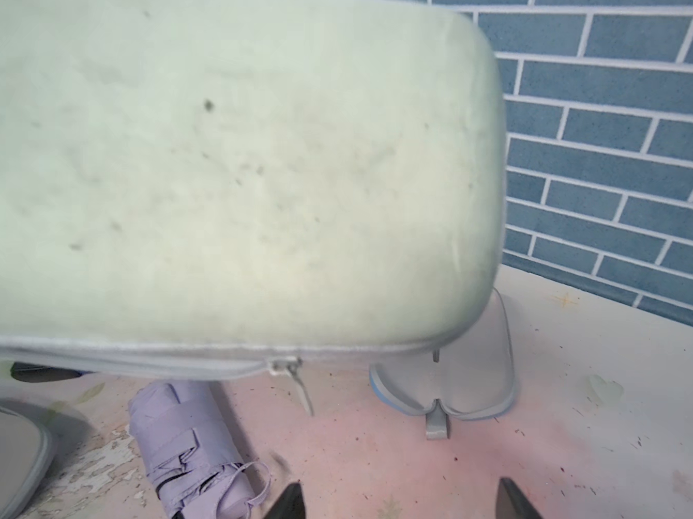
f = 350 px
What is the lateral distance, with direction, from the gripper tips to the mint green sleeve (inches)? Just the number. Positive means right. -1.8
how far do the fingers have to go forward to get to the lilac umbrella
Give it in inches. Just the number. 5.8
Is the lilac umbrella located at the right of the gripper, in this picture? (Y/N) N
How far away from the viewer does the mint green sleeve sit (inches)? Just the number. 3.0
